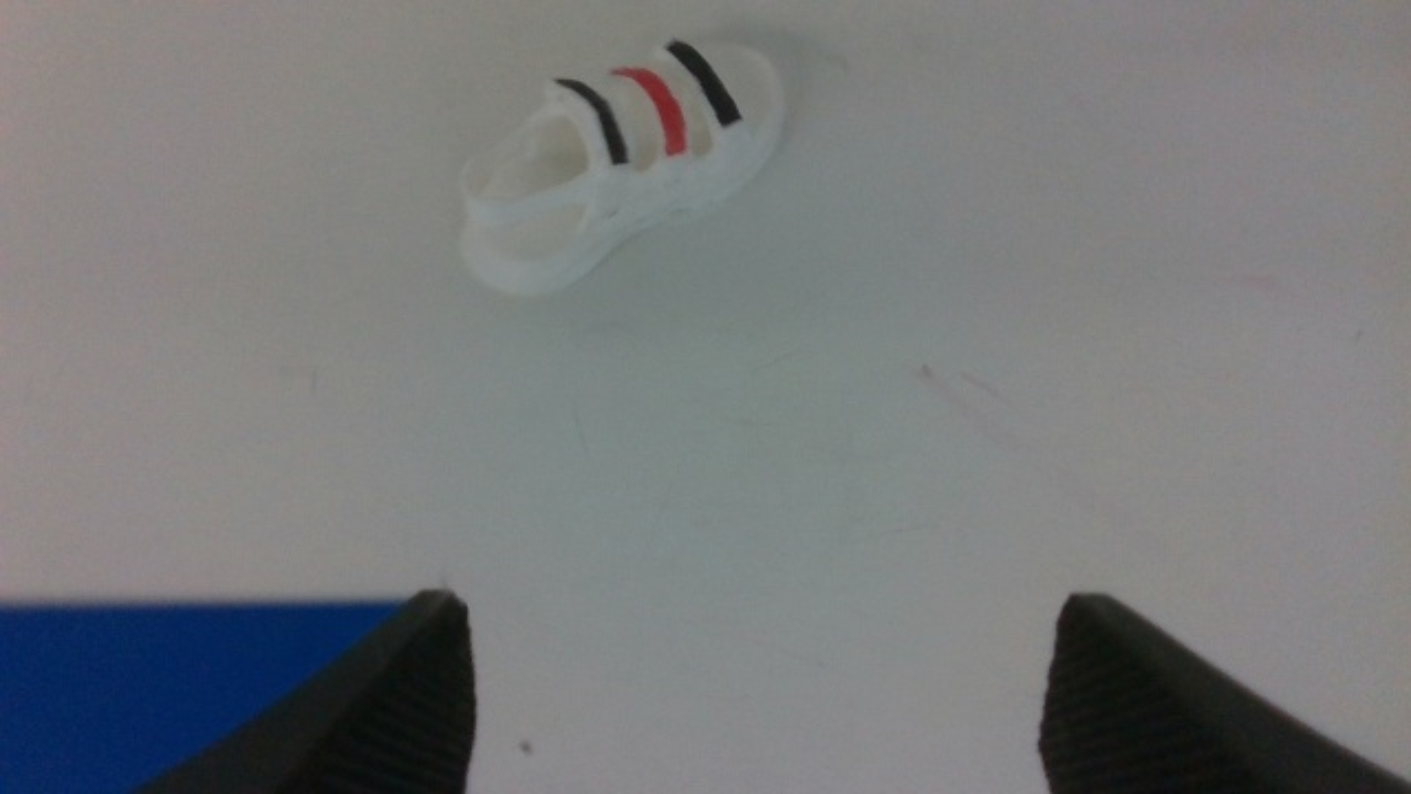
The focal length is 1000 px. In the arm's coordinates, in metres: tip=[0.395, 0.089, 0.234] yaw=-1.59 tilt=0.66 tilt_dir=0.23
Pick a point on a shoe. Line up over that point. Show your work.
Shoe: pixel (622, 159)
Going straight down, the gripper lands at: (852, 676)
Error right in the image ≈ -0.067 m
Error up in the image ≈ 0.165 m
Image right, in the arm's axes = (cos(yaw), sin(yaw)) = (cos(-1.59), sin(-1.59)) = (-0.019, -1.000)
Image up, in the arm's axes = (-sin(yaw), cos(yaw)) = (1.000, -0.019)
Move = error right × image right + error up × image up = -0.067 × (-0.019, -1.000) + 0.165 × (1.000, -0.019) = (0.166, 0.064) m
Target = tip + move = (0.395, 0.089) + (0.166, 0.064) = (0.561, 0.153) m
Distance to move = √(0.166² + 0.064²) = 0.178 m
Lined up before moving (within 0.02 m)? 0.178 ≥ 0.02, so no
